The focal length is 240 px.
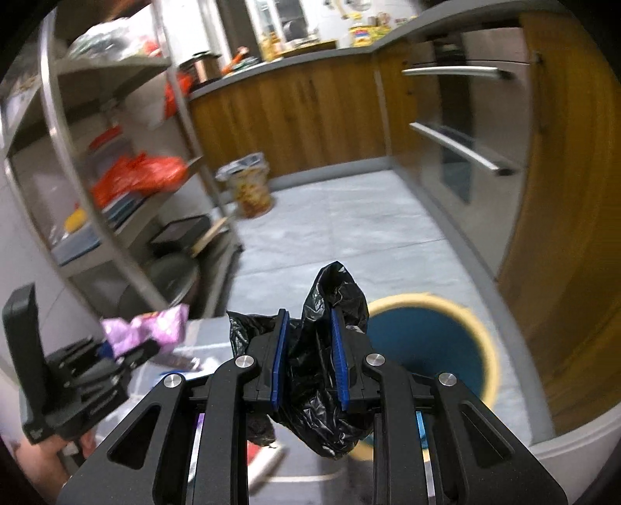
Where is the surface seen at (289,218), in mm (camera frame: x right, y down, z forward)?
(-110, -192, 1184)

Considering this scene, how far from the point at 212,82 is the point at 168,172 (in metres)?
0.886

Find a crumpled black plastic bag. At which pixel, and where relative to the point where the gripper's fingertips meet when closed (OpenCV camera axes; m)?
[326, 373], offset (0.006, 0.018, -0.028)

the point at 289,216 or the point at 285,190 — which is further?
the point at 285,190

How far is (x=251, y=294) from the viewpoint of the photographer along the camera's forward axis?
0.827m

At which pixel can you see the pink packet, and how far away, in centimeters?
[146,328], 18.8 centimeters

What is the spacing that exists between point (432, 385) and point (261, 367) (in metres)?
0.061

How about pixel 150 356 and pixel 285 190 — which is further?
pixel 285 190

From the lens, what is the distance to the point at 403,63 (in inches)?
25.38

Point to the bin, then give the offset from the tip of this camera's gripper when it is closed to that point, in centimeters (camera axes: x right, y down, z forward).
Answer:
(485, 350), offset (24.4, 9.5, 12.3)

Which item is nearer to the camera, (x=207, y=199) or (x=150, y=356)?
(x=150, y=356)

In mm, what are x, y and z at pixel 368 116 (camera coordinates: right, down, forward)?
(320, -794, 1163)

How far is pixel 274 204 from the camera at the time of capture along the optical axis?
4.409 feet

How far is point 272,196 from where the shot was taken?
1435mm

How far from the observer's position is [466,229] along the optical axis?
2.021 ft

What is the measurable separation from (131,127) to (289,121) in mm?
844

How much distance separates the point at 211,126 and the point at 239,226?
0.642 m

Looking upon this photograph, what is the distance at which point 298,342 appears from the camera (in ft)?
0.364

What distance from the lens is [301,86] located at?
1.051m

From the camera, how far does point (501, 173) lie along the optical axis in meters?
0.356
